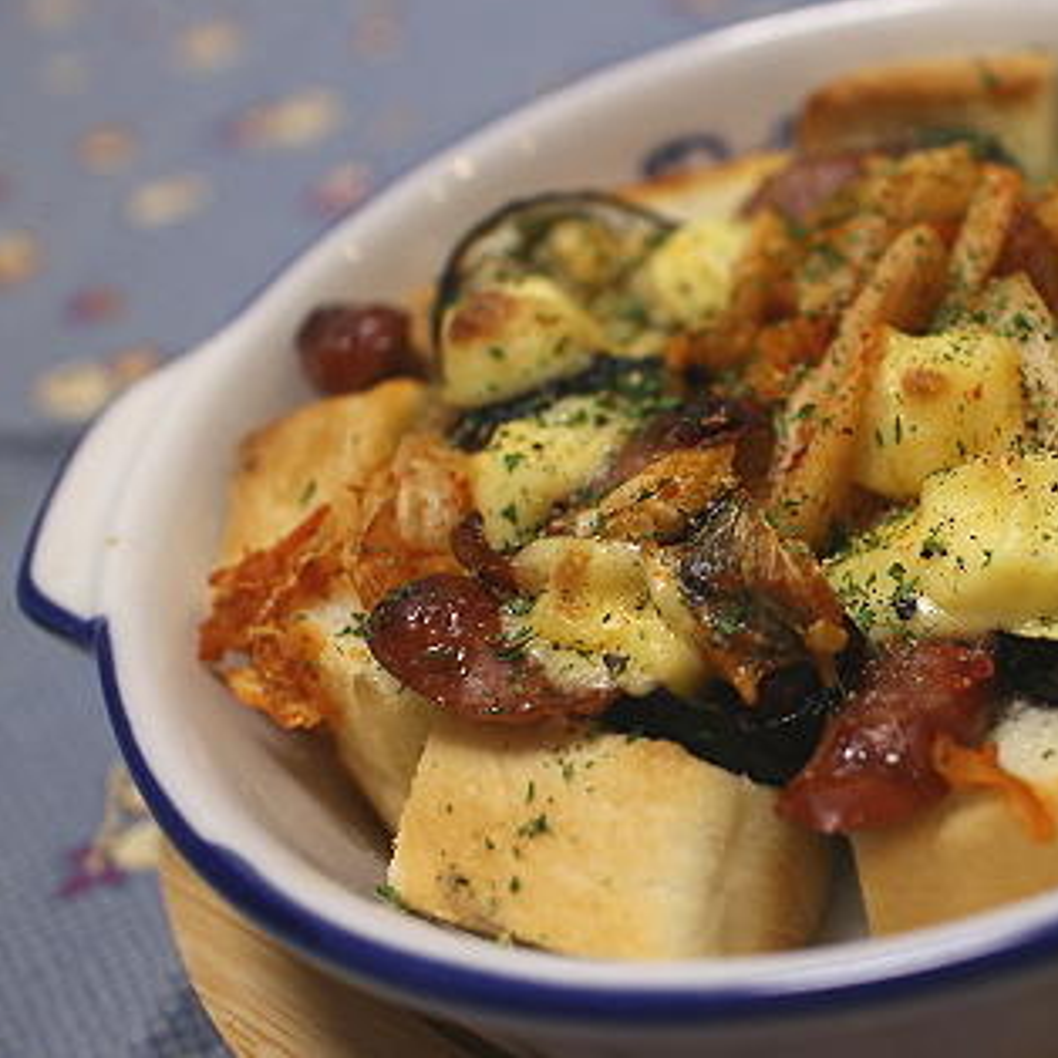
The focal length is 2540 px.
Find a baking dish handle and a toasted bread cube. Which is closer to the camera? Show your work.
Baking dish handle: pixel (89, 513), depth ≈ 36.2 cm
Toasted bread cube: pixel (601, 847), depth ≈ 28.9 cm
Depths: 28.9 < 36.2
Answer: toasted bread cube
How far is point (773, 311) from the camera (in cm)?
36.5
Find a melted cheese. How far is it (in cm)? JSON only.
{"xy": [978, 547], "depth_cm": 29.5}
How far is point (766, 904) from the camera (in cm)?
28.9
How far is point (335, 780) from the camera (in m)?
0.343
